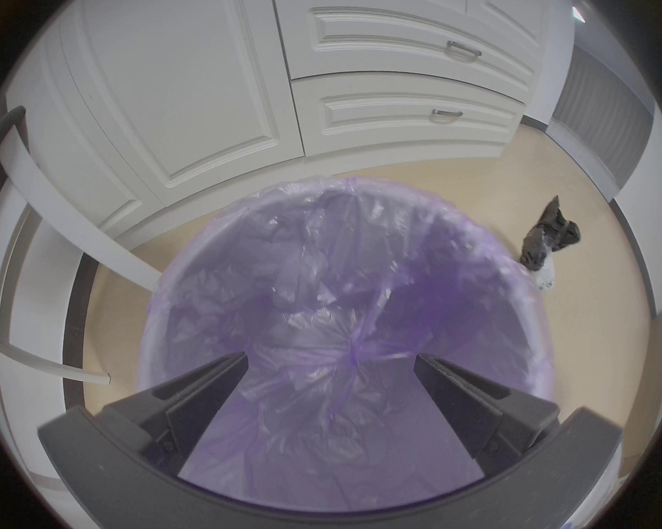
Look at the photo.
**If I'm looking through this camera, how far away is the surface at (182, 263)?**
~0.097 m

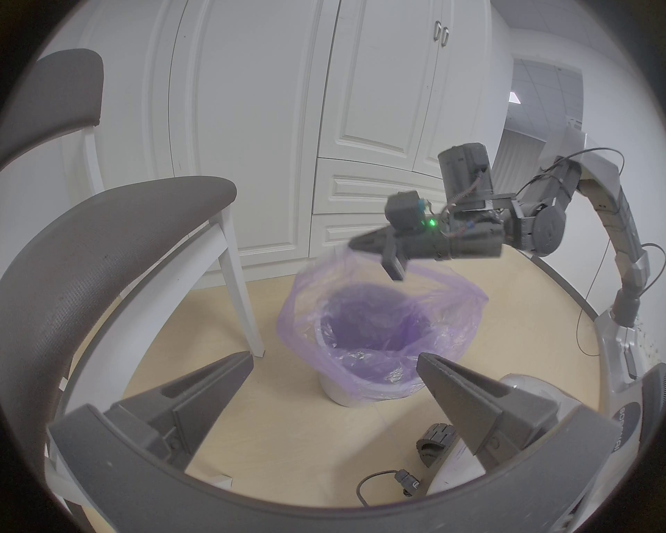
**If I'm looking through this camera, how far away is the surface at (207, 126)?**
~0.312 m

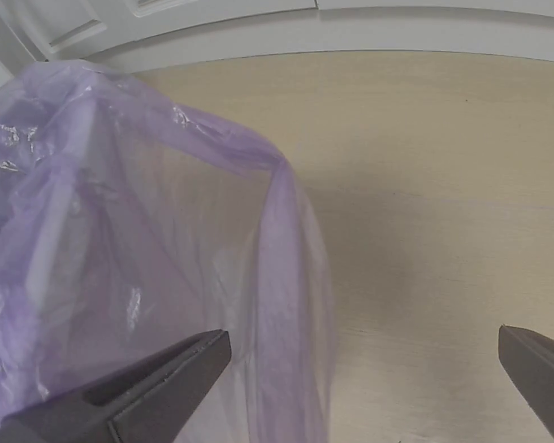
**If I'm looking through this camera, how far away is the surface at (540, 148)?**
~0.236 m

